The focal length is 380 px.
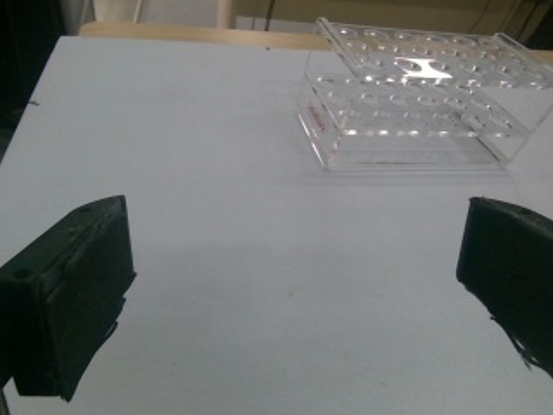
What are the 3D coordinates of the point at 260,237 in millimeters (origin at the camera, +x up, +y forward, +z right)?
(-17, 207, -9)

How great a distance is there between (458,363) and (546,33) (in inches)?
62.30

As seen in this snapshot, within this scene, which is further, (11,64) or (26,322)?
(11,64)

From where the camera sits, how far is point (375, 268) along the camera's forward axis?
206 mm

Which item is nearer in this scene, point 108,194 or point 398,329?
point 398,329

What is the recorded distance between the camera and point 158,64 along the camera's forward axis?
33.3cm

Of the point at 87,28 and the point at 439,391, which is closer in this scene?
the point at 439,391

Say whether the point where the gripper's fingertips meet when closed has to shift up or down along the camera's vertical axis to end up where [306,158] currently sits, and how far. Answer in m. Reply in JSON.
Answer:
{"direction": "up", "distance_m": 0.037}

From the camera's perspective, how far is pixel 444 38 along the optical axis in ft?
0.915

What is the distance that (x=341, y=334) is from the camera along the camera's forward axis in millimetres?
174

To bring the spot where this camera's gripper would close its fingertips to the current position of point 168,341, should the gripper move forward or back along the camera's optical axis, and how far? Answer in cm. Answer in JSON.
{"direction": "forward", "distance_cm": 4.4}

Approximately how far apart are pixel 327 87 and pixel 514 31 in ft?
5.850

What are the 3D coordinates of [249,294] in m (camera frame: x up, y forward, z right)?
(-0.042, 0.180, -0.013)

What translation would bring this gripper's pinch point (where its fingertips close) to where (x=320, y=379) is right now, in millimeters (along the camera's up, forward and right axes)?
(-69, 45, 15)

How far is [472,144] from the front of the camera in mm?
309

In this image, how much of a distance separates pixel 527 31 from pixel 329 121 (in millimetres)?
1817

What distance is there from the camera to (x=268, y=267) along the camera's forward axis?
0.635ft

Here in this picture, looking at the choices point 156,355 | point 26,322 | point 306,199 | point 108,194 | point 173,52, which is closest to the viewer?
point 26,322

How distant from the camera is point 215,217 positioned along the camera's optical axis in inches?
8.35

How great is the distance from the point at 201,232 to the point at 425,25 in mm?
1725

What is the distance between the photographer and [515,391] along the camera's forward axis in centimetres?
16.9

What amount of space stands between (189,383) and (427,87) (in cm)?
21.1

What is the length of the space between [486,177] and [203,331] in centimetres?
24.1

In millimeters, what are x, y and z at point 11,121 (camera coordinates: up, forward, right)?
(268, 1123, -832)

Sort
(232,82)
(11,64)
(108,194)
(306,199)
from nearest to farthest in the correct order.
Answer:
(108,194) → (306,199) → (232,82) → (11,64)

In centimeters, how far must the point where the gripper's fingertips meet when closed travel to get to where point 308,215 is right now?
11.6

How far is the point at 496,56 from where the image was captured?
240mm
